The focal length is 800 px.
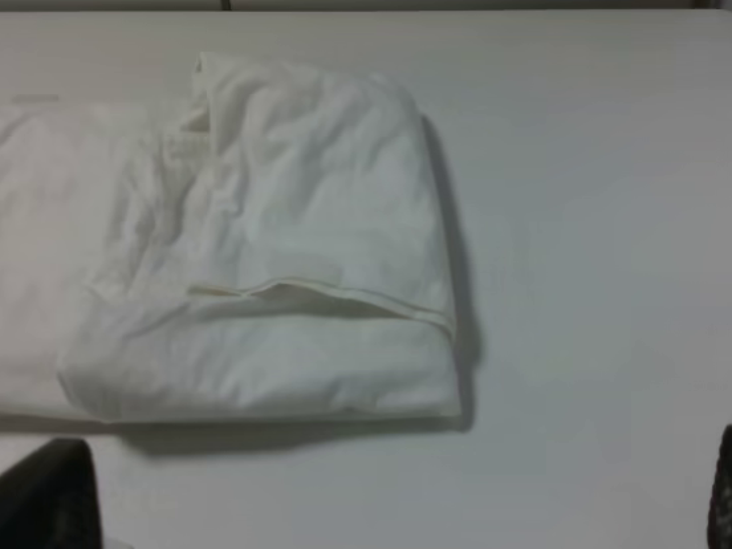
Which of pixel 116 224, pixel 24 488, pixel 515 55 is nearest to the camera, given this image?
pixel 24 488

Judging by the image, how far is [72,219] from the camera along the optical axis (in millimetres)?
476

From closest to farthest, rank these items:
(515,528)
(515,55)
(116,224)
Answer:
(515,528)
(116,224)
(515,55)

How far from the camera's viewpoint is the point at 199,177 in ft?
1.684

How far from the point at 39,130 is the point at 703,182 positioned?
1.423 ft

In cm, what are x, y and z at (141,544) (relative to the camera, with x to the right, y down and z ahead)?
(-10.4, 12.5, 37.1)

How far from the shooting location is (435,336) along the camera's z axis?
0.413m

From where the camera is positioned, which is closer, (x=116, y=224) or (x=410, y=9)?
(x=116, y=224)

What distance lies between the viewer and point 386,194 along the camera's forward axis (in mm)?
484

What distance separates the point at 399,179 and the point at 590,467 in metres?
0.204

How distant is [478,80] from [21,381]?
382 mm

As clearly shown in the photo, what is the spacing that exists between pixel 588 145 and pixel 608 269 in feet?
0.378

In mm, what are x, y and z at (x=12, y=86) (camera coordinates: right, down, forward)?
(-266, -141, 614)

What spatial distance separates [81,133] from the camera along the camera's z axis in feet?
1.752

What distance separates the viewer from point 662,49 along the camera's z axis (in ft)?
2.051

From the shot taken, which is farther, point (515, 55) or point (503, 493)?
point (515, 55)

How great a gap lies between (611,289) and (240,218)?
0.222m

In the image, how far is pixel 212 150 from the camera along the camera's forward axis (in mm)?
511

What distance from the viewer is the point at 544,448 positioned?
0.397 m

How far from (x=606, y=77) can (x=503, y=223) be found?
0.584 ft

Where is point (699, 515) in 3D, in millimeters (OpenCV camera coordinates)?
(156, 112, 373)

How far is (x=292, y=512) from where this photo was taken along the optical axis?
14.90 inches

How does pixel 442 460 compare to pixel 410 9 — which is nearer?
pixel 442 460
